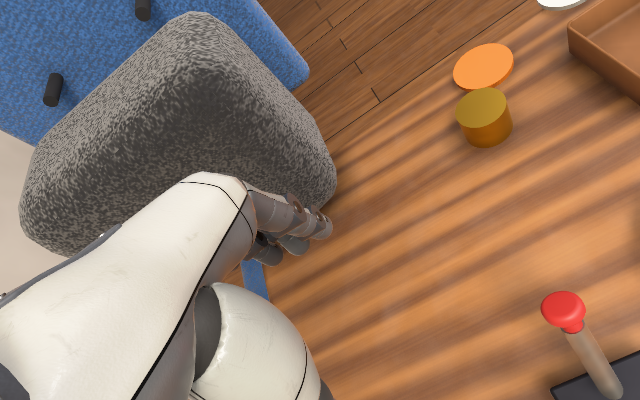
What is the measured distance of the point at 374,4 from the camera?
2.129m

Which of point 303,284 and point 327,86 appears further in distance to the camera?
point 327,86

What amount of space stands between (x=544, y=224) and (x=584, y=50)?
231mm

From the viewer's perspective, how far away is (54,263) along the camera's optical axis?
1.273 m

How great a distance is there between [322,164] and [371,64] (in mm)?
1498

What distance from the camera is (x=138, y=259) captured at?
0.088m

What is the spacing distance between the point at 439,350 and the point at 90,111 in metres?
0.526

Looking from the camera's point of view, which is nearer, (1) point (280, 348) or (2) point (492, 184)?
(1) point (280, 348)

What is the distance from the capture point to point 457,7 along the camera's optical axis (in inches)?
70.52

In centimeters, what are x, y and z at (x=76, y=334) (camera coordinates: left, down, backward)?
(4.2, 2.3, -6.8)

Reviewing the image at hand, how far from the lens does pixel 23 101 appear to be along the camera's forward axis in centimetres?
65.1

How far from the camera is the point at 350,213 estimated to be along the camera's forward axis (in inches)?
24.67

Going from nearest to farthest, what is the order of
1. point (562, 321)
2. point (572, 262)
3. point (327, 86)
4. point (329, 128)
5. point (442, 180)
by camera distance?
1. point (562, 321)
2. point (572, 262)
3. point (442, 180)
4. point (329, 128)
5. point (327, 86)

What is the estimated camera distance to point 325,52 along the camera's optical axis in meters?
2.174

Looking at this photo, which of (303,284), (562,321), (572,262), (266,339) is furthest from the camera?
(303,284)

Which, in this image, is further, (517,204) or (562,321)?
(517,204)

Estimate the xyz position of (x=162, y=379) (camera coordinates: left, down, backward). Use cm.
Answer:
(2.9, 3.3, -7.4)

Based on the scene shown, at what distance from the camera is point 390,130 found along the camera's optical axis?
658 millimetres

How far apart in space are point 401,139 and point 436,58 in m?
1.258

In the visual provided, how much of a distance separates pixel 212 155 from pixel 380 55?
1640 mm

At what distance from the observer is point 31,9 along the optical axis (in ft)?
1.839

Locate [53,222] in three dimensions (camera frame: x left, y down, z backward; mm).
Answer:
(330, 28, -496)

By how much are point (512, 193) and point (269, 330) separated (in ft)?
1.577
